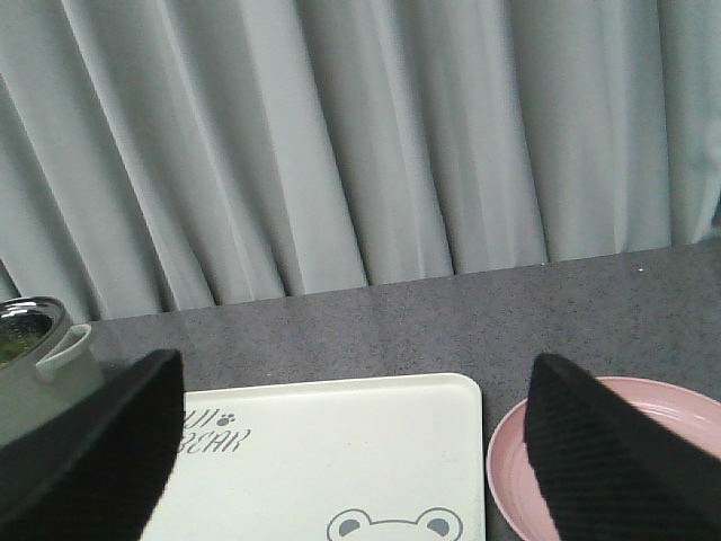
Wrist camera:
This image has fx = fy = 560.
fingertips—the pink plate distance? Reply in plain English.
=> approx 0.427 m
